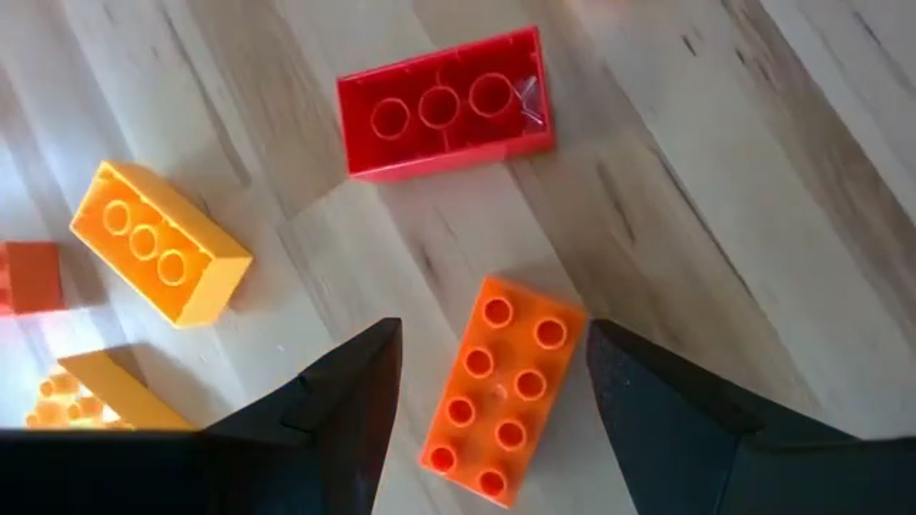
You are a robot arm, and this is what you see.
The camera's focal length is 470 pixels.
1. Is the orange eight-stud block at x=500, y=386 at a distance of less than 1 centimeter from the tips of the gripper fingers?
Nope
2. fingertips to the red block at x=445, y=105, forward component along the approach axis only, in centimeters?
Around 4.9 centimeters
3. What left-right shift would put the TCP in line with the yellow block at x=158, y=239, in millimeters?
121 millimeters left
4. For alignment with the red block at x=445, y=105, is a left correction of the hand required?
Yep
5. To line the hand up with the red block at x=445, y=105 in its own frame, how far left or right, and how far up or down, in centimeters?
1.5 centimeters left and 5.2 centimeters up
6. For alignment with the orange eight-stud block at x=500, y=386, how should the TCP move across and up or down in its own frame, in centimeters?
0.1 centimeters right and 2.5 centimeters down
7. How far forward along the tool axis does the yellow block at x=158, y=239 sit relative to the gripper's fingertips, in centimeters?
Around 6.3 centimeters
